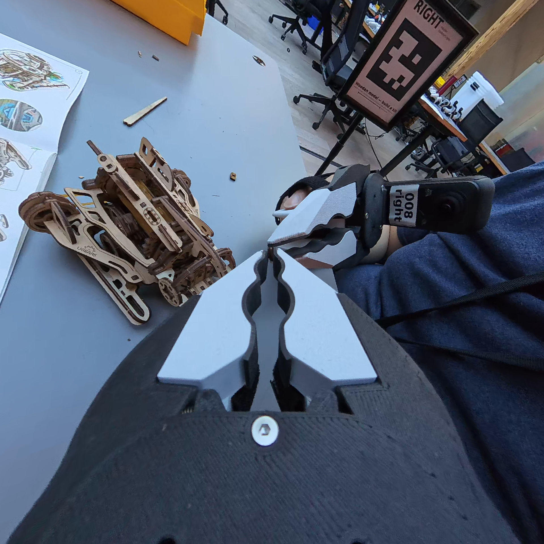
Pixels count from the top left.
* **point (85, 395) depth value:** 6.0 inches.
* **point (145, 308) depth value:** 6.8 inches.
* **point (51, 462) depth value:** 5.2 inches.
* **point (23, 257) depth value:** 6.6 inches.
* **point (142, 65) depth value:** 13.1 inches.
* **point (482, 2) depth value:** 179.6 inches.
